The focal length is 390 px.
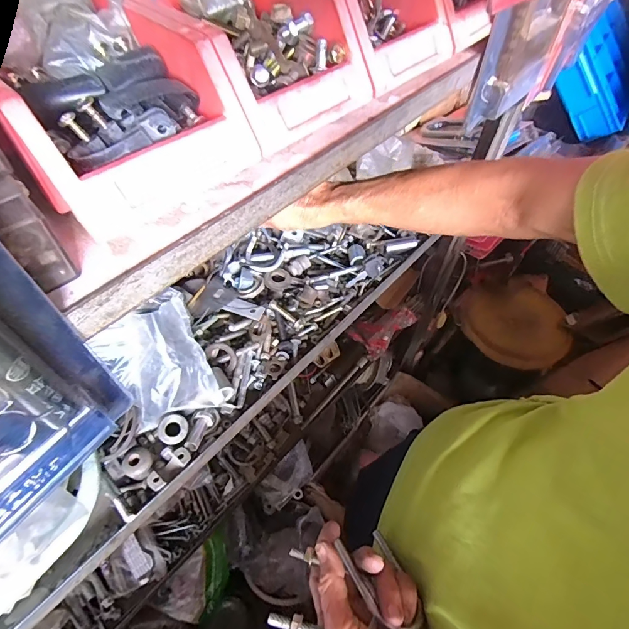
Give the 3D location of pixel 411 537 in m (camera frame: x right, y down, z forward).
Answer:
(0.082, 0.188, 0.326)

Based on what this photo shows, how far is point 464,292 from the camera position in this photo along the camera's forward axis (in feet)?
3.41

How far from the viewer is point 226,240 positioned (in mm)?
243

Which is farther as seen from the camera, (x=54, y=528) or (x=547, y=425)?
(x=547, y=425)

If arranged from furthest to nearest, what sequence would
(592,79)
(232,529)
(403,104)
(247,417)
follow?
1. (592,79)
2. (232,529)
3. (247,417)
4. (403,104)

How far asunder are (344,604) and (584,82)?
1.13 m

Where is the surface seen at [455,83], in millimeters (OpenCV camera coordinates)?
(133, -218, 366)

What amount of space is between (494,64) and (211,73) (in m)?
0.31

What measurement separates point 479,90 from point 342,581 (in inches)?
18.41

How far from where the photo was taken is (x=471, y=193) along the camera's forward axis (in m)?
0.33

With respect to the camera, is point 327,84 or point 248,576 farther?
point 248,576

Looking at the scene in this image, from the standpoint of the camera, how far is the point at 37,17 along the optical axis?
21.2 cm

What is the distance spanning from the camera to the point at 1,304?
0.495ft

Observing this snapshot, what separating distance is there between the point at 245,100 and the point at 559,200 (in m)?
0.22

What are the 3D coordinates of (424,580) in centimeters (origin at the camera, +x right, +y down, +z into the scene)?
(8.7, 20.9, 30.4)

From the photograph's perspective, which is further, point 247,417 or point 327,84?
point 247,417

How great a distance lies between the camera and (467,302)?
102.8 centimetres

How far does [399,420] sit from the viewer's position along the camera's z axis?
107.8cm

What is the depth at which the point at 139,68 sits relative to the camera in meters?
0.21

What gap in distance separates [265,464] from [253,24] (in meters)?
0.59

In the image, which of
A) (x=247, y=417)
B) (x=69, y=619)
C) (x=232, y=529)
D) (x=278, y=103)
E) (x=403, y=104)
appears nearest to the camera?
(x=278, y=103)

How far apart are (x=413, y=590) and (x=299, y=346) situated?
0.906 ft

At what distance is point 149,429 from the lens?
41.9 cm
